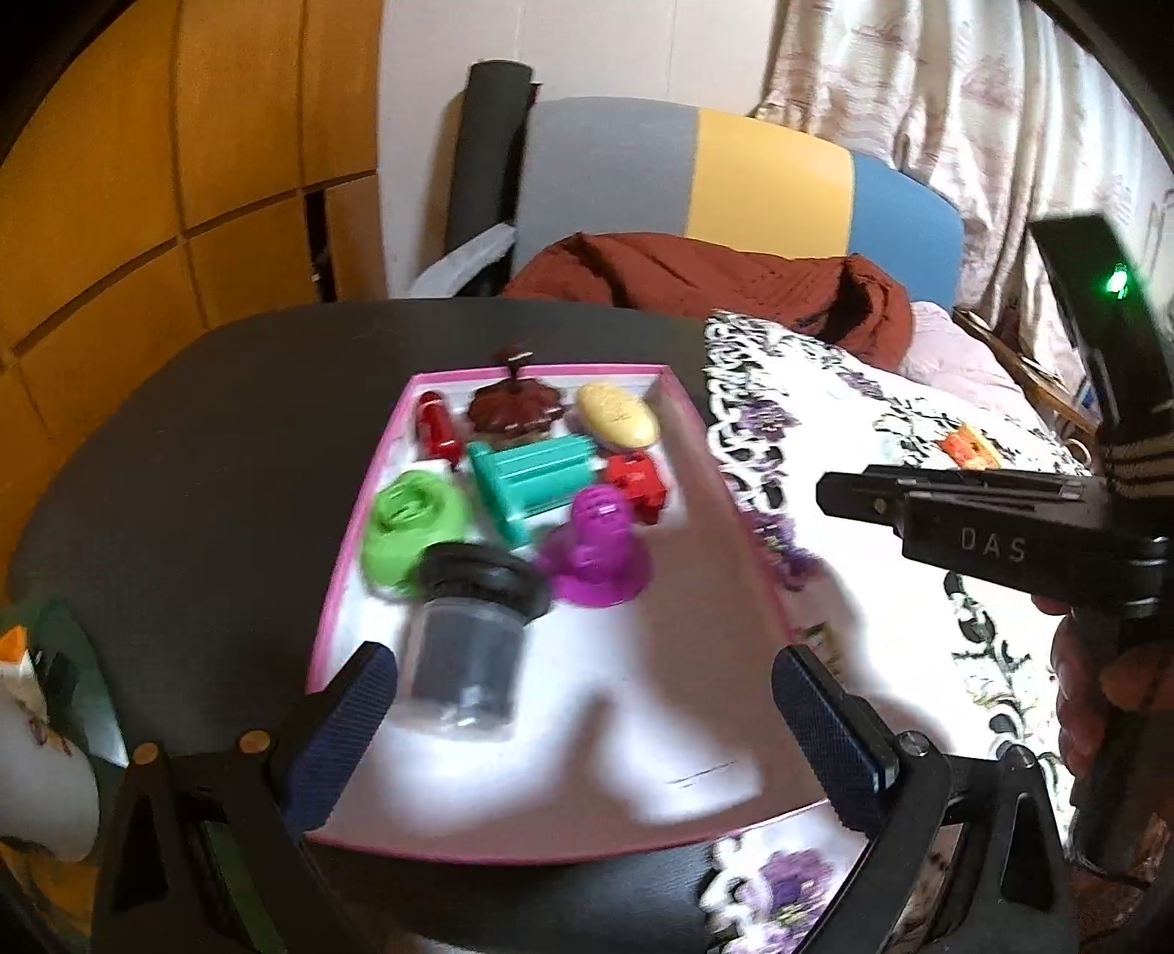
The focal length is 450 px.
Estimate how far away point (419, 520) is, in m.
0.19
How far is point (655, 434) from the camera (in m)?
0.28
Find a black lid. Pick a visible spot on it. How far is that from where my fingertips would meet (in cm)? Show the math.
Where the fingertips would meet: at (582, 631), depth ~ 13.1 cm
Black lid: at (475, 571), depth ~ 15.7 cm
Forward = object depth - fingertip depth = 15.7 - 13.1 = 2.6 cm
Right of the fingertips ~ -3.8 cm
Down from the fingertips ~ -1.4 cm
Straight-line distance = sqrt(forward**2 + right**2 + down**2) = sqrt(2.6**2 + (-3.8)**2 + (-1.4)**2) = 4.8 cm
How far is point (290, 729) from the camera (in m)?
0.07
